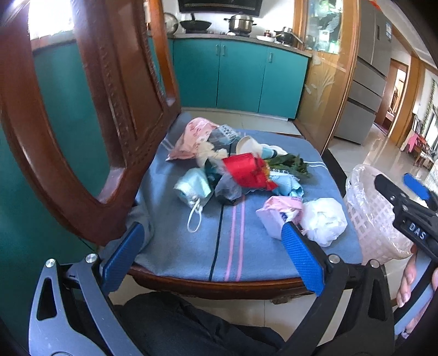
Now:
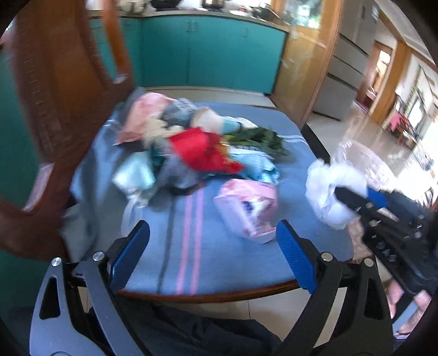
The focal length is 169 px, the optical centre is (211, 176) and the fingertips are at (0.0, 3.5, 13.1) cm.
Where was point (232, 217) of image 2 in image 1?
[272, 224]
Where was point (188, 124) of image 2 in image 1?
[230, 148]
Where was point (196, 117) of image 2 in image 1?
[240, 143]
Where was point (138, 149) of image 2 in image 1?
[194, 165]
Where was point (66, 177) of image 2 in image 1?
[136, 181]
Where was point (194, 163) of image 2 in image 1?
[241, 180]
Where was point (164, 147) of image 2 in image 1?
[218, 166]
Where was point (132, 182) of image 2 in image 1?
[193, 191]
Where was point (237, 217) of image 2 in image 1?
[276, 224]
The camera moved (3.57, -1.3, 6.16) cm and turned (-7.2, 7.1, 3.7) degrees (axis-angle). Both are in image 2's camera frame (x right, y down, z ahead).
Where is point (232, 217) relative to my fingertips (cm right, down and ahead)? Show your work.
In image 1: (272, 224)
Lens distortion: too large to triangulate
Depth ≈ 17.4 cm
Right of the camera = (x - centre x) · depth / focal length = (232 - 211) · 17.4 / 169 = 2.2 cm
Down from the camera = (y - centre y) · depth / focal length = (217 - 176) · 17.4 / 169 = 4.2 cm
Offset = (right, down, depth) - fingertips = (2.2, 4.2, 17.4) - (0.0, 3.5, 13.1) = (2.2, 0.7, 4.3) cm
Would the fingertips close on that exact spot? no
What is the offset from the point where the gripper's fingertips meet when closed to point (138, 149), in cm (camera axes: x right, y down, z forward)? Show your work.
In image 1: (194, 165)
Lens distortion: too large to triangulate
Depth ≈ 28.5 cm
Right of the camera ≈ -13.4 cm
Down from the camera ≈ -5.0 cm
Offset = (right, down, depth) - fingertips = (-13.4, -5.0, 28.5) - (0.0, 3.5, 13.1) = (-13.4, -8.5, 15.4) cm
Would the fingertips close on that exact spot? no
